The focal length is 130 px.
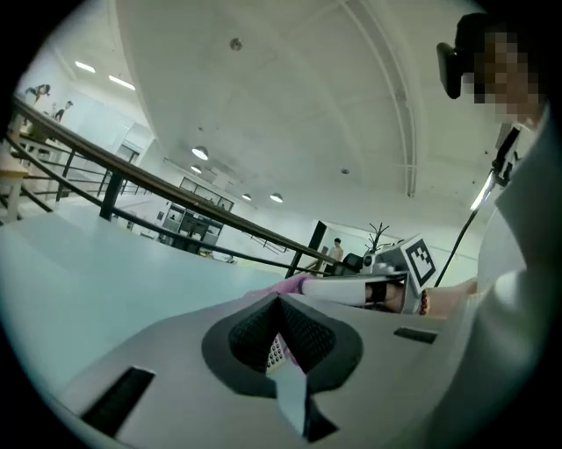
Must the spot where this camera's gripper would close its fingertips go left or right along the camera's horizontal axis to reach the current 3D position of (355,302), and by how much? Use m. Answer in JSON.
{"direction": "right", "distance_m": 0.080}

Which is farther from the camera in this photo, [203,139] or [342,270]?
[203,139]

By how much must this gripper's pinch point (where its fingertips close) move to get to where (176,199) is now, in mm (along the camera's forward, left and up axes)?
(456, 532, 175)

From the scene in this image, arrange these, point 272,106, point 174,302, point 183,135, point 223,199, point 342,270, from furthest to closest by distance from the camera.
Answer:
point 223,199
point 183,135
point 272,106
point 342,270
point 174,302

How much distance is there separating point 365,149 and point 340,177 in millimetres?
965

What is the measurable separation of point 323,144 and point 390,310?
9.394 ft

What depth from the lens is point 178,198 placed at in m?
0.568

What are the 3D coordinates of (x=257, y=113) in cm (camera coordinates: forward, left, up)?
(213.6, 44.9, 215.4)

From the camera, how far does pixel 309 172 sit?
3.214 metres

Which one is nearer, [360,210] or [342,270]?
[342,270]

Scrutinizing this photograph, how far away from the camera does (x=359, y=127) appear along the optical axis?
1.715 m

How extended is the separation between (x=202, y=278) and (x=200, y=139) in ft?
14.630

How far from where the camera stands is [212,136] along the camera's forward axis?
3.034 metres

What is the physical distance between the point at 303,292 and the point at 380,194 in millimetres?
3677

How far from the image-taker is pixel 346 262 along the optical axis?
137.0cm

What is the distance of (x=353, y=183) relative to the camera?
2926mm

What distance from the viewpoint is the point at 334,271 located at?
140.4 centimetres

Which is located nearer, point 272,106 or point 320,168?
point 272,106

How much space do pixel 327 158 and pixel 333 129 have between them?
694 millimetres

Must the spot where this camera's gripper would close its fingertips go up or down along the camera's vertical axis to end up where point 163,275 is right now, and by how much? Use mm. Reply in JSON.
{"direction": "down", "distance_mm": 102}

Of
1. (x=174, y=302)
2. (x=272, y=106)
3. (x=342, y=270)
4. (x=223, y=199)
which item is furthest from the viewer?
(x=223, y=199)

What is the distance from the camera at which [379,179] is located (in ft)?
8.016

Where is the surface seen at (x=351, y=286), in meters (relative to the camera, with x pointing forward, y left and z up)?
(0.138, -0.084, -0.075)

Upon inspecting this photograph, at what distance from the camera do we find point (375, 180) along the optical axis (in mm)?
2523

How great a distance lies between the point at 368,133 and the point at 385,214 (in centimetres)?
242.4

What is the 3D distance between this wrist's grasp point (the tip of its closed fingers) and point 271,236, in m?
0.866

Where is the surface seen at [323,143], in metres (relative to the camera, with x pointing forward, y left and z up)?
(2.312, -0.842, 1.579)
